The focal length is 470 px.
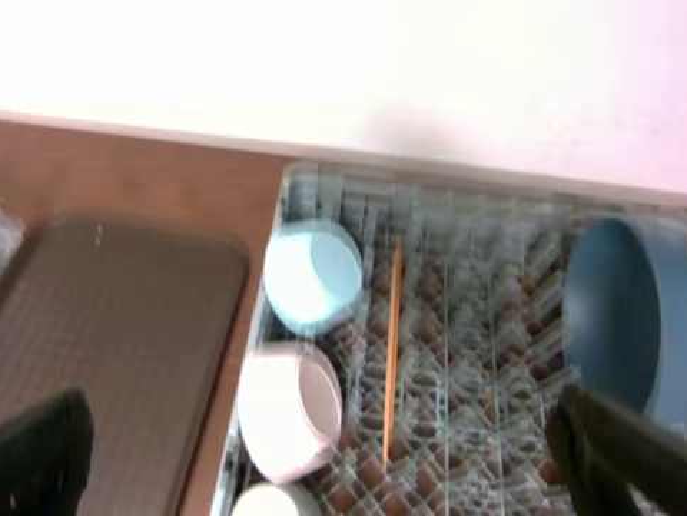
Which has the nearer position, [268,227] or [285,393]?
[285,393]

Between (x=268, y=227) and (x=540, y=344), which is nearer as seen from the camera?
(x=540, y=344)

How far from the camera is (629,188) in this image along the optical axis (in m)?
0.707

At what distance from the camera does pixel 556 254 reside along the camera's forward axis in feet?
1.980

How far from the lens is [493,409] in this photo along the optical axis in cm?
52.3

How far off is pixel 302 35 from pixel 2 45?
0.422 meters

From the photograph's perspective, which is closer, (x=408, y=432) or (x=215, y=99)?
(x=408, y=432)

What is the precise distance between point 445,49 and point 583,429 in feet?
1.781

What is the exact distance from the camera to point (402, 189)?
573 mm

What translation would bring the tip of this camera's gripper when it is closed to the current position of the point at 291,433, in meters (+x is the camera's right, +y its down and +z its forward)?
(-0.039, 0.117, 0.305)

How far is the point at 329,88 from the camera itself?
0.611 m

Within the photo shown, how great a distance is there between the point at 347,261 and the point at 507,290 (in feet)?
0.715

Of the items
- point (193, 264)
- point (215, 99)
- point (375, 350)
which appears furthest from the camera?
point (215, 99)

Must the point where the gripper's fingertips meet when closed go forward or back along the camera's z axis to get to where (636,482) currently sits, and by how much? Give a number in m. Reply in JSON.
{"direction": "back", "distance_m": 0.020}

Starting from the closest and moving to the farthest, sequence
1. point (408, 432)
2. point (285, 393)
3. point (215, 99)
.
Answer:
point (285, 393) < point (408, 432) < point (215, 99)

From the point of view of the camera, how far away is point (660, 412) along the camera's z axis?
34.1cm

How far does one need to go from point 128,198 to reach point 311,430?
17.47 inches

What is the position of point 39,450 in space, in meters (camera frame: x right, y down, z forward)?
(-0.051, 0.032, 0.074)

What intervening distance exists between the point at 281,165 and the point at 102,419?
1.374ft

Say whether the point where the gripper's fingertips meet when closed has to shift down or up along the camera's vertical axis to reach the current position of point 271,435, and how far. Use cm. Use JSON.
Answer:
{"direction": "down", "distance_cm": 11.8}

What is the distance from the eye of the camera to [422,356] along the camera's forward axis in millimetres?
549

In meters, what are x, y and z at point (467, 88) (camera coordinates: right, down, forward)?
(0.154, -0.212, 0.590)

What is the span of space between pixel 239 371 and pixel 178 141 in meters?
0.390

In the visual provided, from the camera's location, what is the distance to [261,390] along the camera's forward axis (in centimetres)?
40.7

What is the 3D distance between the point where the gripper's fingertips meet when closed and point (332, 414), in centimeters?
37.3

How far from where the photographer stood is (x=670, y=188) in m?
0.700

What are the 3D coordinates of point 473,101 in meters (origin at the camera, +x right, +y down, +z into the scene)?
(0.165, -0.201, 0.605)
